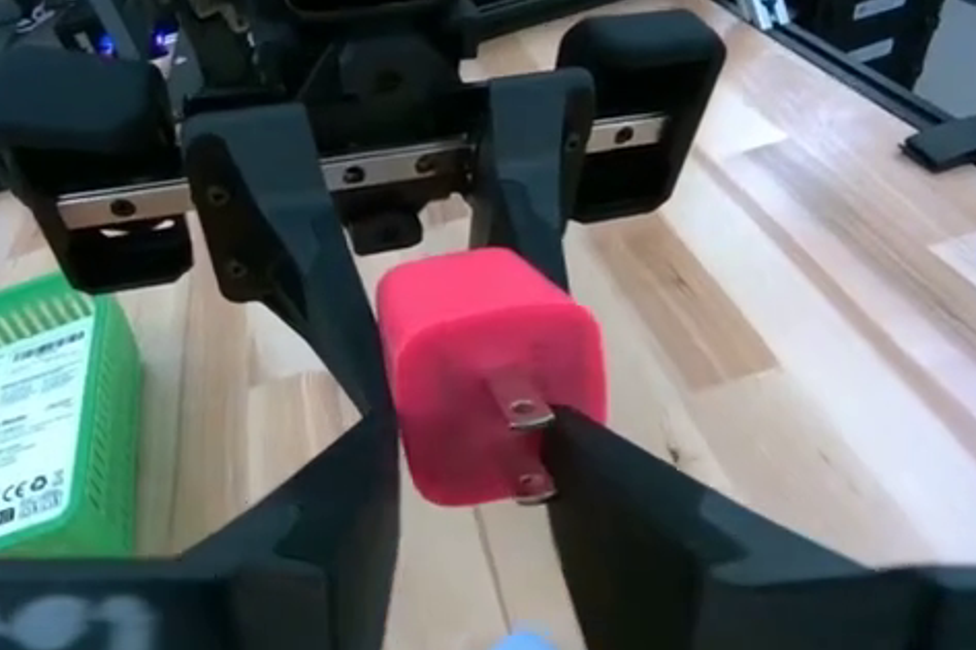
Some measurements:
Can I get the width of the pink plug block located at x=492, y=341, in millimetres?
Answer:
I'd say 33 millimetres.
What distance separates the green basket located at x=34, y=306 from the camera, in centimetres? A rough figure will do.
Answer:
About 33 centimetres.
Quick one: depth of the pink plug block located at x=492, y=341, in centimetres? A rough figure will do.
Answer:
Looks like 10 centimetres.
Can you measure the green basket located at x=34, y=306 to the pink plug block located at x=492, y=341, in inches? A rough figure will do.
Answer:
It comes to 12 inches.
